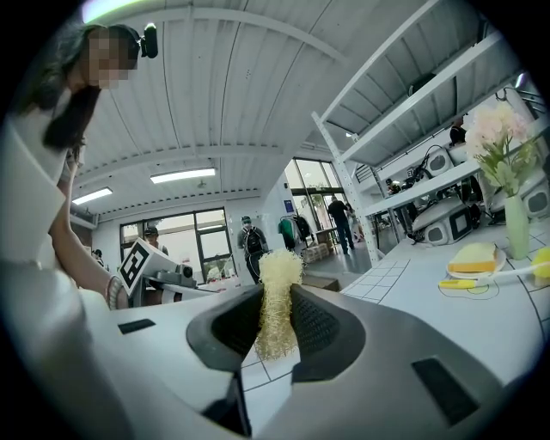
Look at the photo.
Could you estimate how far the spot at pixel (198, 119) is from the camera (feet)? A rough figure will do. Leave out the unit.
5
Could you estimate how far the spot at pixel (235, 203) is from the camera (feet)? A rough figure will do. Leave out the unit.
13
Could you estimate how far the spot at pixel (210, 209) is from the camera (feet)? A rough figure will do. Leave out the unit.
12
Could you estimate how far the spot at pixel (284, 210) is from the camera (feet)? A rough figure will do. Leave out the unit.
14
Could you estimate how far the spot at pixel (218, 202) is from the camera (feet)? A rough figure will do. Leave out the unit.
12
